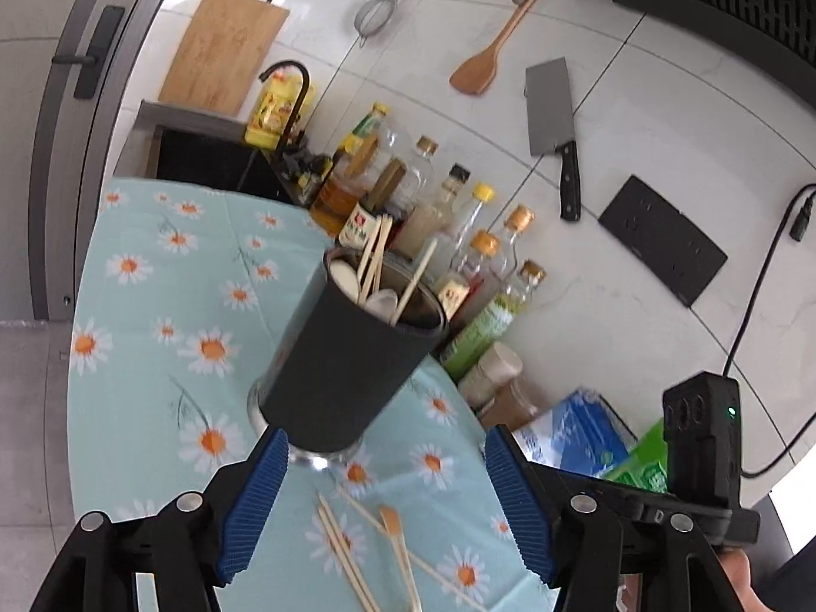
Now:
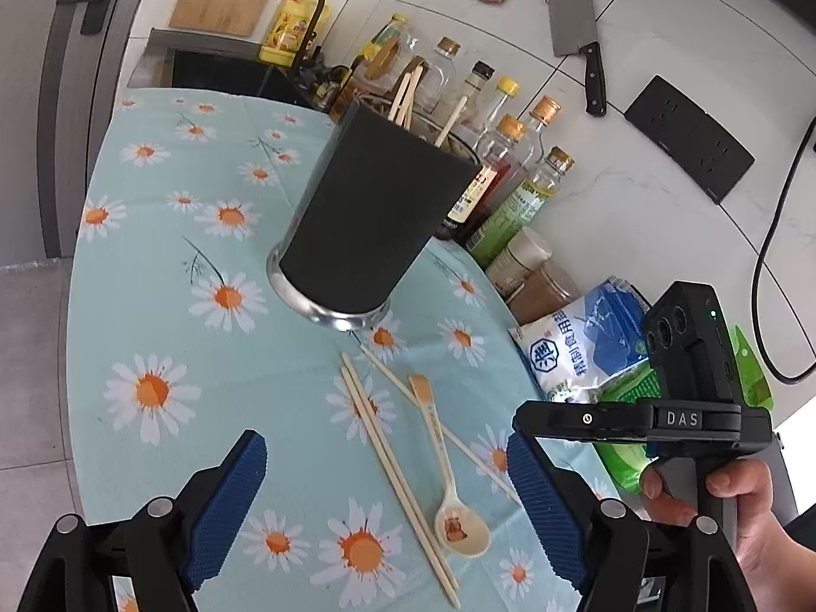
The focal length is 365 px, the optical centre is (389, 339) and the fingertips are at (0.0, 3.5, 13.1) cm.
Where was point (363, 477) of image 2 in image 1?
[339, 603]
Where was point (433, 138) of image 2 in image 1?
[402, 290]
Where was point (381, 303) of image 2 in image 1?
[355, 439]
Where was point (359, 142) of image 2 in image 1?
[328, 319]
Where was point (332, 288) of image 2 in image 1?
[309, 430]
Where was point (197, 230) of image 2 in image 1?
[180, 366]
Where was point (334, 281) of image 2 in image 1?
[311, 423]
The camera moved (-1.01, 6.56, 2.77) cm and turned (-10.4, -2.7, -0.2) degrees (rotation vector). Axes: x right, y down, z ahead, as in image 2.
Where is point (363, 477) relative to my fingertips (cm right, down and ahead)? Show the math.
Same point in image 1: (339, 603)
Lens distortion: too large to triangulate
Depth: about 22.5 cm
Right of the camera: about -1.7 cm
Down from the camera: about 9.0 cm
Offset = (right, down, depth) - fingertips = (-1.7, 9.0, 22.5) - (0.0, 3.5, 13.1) = (-1.7, 5.5, 9.4) cm
Between the fingers? no
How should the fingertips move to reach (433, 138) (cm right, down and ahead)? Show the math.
Same point in image 1: (402, 290)
Lens distortion: too large to triangulate
Depth: about 26.4 cm
Right of the camera: about 3.6 cm
Down from the camera: about -16.5 cm
Offset = (right, down, depth) - fingertips = (3.6, -16.5, 26.4) - (0.0, 3.5, 13.1) = (3.6, -20.0, 13.3) cm
Between the fingers? no
